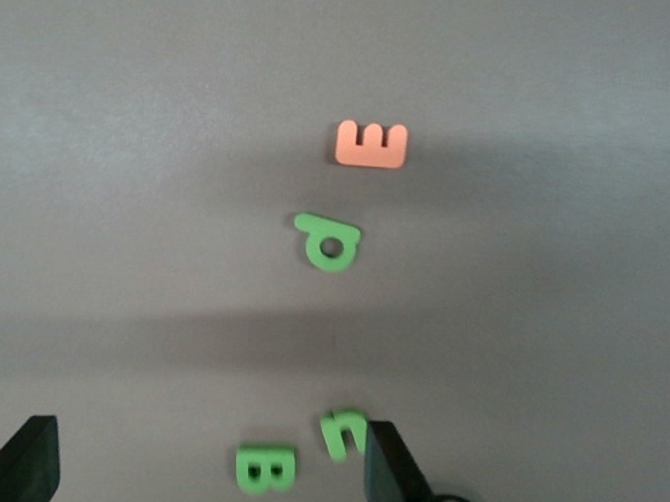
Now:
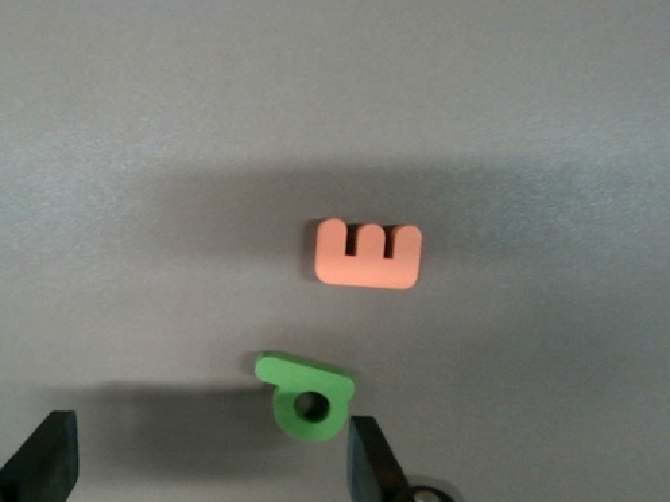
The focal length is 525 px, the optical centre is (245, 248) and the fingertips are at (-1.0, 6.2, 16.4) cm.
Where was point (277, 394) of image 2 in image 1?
[309, 239]
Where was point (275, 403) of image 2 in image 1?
[307, 245]
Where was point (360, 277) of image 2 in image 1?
[365, 160]
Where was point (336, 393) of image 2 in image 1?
[348, 238]
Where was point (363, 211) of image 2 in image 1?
[369, 116]
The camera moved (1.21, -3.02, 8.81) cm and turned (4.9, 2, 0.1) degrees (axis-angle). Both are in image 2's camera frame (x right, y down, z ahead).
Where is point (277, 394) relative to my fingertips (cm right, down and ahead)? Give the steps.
Same point in image 1: (309, 239)
Lens distortion: small
With the camera's turn undone = (309, 239) rotated by (-4.9, -2, -0.1) degrees = (291, 284)
Shift in y = 284 - 394 = -110 px
Pixels from centre = 284 - 248 = 36 px
Depth = (focal length * move down - pixels from centre * move ahead) / shift = (525 * (-3.02) - 36 * 8.81) / (-110) = (-1585.5 - 317.16) / (-110) = -1902.66 / (-110) = 17.3 cm
Right of the camera = (x - centre x) * depth / focal length = (277 - 245) * 17.3 / 525 = 1.1 cm
Down from the camera = (y - centre y) * depth / focal length = (394 - 248) * 17.3 / 525 = 4.8 cm
Offset = (right, down, depth) - fingertips = (1.1, 4.8, 17.3) - (-1.0, 6.2, 16.4) = (2.1, -1.4, 0.9) cm
If I closed now, would that point be between the fingertips? maybe
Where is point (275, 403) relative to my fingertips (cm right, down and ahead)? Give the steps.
Same point in image 1: (307, 245)
Lens distortion: small
With the camera's turn undone = (307, 245) rotated by (-4.9, -2, -0.1) degrees = (289, 290)
Shift in y = 290 - 403 = -113 px
Pixels from centre = 290 - 248 = 42 px
Depth = (focal length * move down - pixels from centre * move ahead) / shift = (525 * (-3.02) - 42 * 8.81) / (-113) = (-1585.5 - 370.02) / (-113) = -1955.52 / (-113) = 17.3 cm
Right of the camera = (x - centre x) * depth / focal length = (275 - 245) * 17.3 / 525 = 1.0 cm
Down from the camera = (y - centre y) * depth / focal length = (403 - 248) * 17.3 / 525 = 5.1 cm
Offset = (right, down, depth) - fingertips = (1.0, 5.1, 17.3) - (-1.0, 6.2, 16.4) = (2.0, -1.1, 0.9) cm
If I closed now, would that point be between the fingertips? maybe
